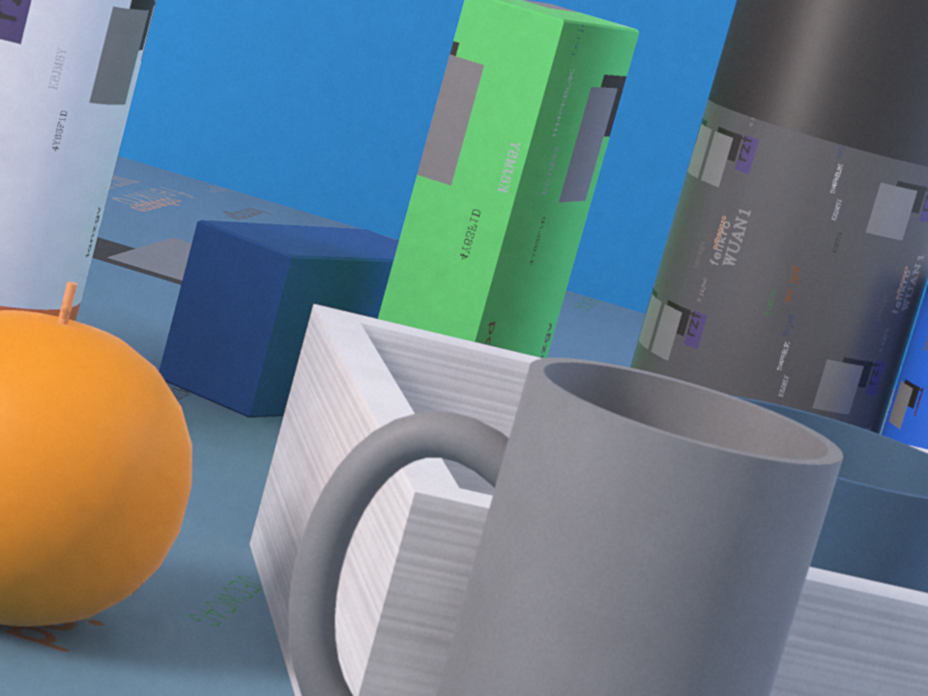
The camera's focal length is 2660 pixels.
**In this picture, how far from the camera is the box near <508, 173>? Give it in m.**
Estimated at 0.895 metres.

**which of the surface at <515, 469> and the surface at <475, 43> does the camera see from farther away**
I'd go with the surface at <475, 43>.

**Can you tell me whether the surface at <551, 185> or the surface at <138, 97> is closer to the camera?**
The nearer one is the surface at <551, 185>.

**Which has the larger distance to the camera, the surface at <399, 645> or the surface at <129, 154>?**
the surface at <129, 154>

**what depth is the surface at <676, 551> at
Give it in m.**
Approximately 0.516 metres.

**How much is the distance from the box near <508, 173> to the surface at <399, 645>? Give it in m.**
Looks like 0.329 metres.

